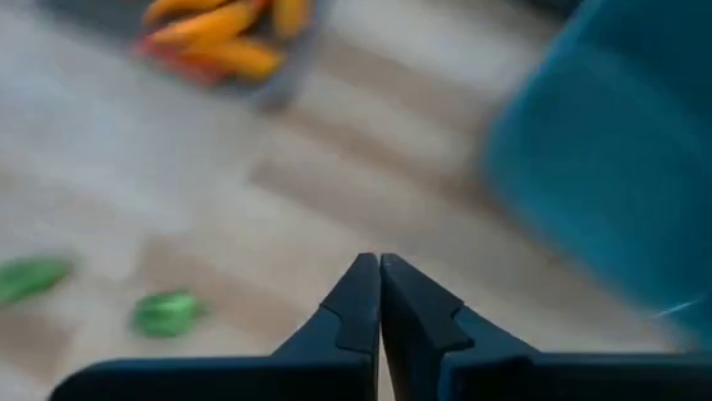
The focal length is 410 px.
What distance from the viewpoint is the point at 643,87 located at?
27.1 cm

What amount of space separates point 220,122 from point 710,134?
1.048 ft

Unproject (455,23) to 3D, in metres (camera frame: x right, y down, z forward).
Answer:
(0.066, -0.117, 0.272)

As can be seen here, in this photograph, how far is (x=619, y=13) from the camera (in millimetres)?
237

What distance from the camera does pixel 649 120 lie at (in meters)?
0.273

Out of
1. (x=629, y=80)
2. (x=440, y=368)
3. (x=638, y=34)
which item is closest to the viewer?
(x=440, y=368)

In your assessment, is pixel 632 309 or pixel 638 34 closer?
pixel 638 34

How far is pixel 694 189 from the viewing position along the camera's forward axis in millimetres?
275

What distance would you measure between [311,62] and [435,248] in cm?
14.8

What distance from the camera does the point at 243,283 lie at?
269mm

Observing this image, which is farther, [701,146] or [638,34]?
[701,146]

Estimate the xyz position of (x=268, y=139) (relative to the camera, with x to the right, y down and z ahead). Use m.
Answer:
(-0.058, -0.040, 0.269)

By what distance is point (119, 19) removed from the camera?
26.3 cm

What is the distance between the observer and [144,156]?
0.872ft

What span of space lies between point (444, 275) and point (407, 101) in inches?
4.62

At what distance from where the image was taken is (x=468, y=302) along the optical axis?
274mm

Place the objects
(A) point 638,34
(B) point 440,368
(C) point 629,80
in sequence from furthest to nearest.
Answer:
(C) point 629,80 > (A) point 638,34 > (B) point 440,368

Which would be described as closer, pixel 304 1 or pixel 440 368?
pixel 440 368

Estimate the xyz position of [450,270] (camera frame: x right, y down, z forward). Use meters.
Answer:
(0.063, 0.046, 0.274)

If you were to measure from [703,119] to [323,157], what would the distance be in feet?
0.806

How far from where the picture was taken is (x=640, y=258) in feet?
0.902

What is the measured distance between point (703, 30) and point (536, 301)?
0.180 meters

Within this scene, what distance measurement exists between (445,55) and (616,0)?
0.316ft
